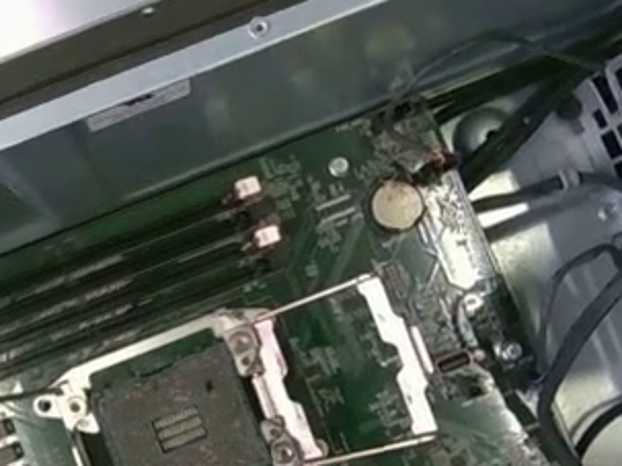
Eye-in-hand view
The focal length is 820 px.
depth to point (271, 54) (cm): 19.8
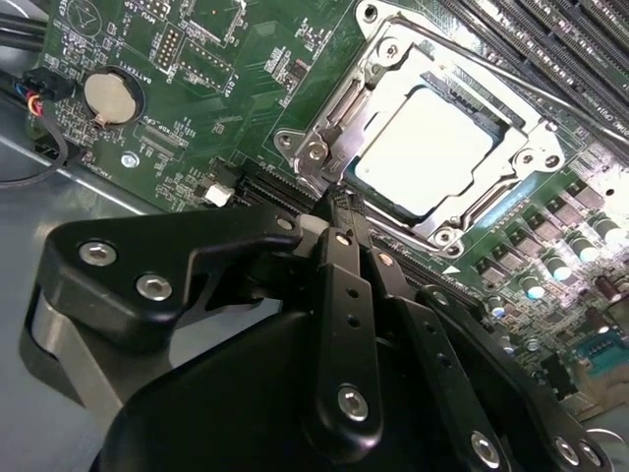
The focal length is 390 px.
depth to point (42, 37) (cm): 15.4
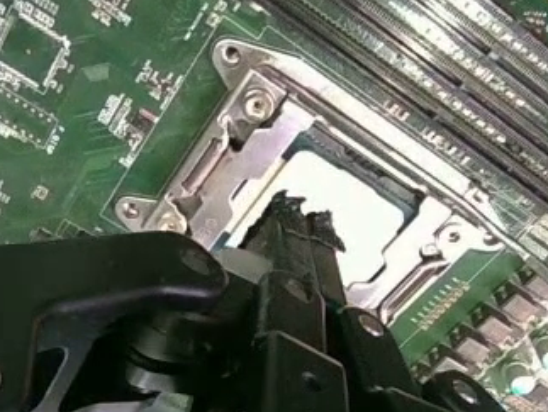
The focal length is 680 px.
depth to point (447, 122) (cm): 18.8
